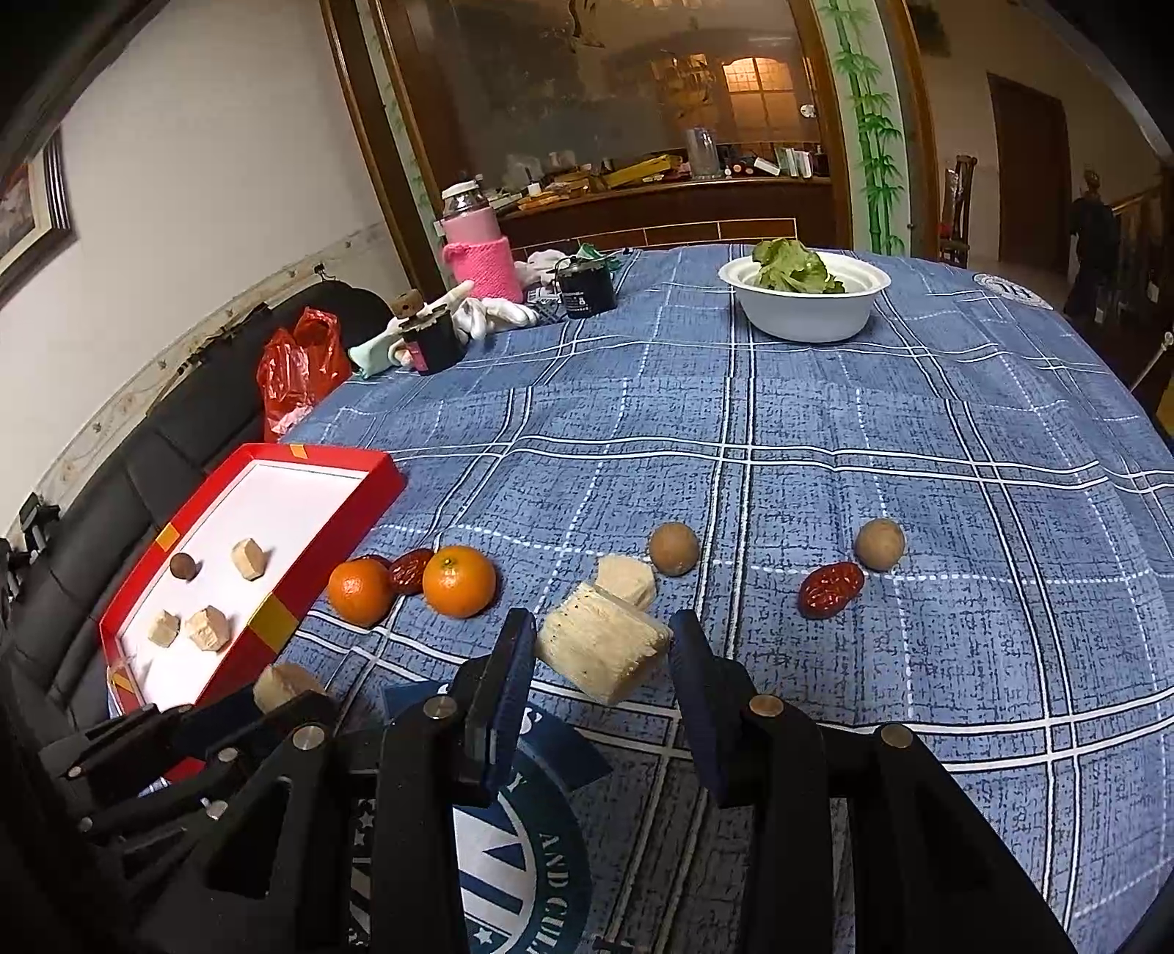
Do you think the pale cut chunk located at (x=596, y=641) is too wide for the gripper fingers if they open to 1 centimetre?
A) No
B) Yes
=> B) Yes
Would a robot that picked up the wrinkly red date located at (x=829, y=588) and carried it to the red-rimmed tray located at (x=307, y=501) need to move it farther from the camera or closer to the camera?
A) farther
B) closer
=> A) farther
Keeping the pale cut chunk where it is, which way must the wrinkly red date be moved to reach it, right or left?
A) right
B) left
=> B) left
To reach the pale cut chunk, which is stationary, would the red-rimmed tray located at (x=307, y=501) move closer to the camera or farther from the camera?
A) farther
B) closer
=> B) closer
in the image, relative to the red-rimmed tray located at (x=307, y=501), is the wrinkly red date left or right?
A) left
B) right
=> B) right
